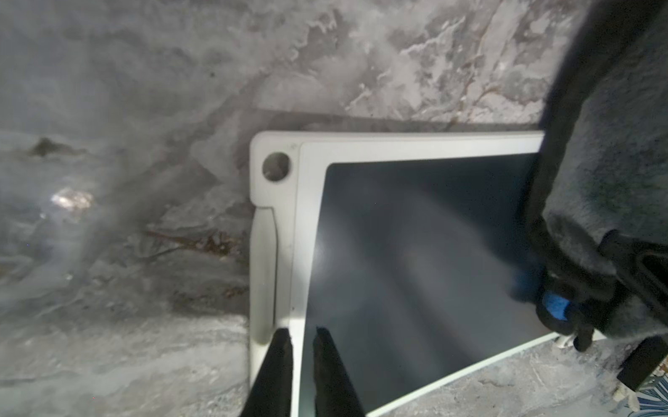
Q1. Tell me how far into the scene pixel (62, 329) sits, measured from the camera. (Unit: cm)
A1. 7.4 centimetres

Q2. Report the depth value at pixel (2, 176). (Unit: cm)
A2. 5.4 centimetres

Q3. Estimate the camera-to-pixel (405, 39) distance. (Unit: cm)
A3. 8.0 centimetres

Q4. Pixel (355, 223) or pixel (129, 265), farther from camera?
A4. Pixel (355, 223)

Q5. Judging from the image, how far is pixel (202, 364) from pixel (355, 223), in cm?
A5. 7.3 centimetres

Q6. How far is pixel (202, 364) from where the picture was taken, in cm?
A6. 10.2 centimetres

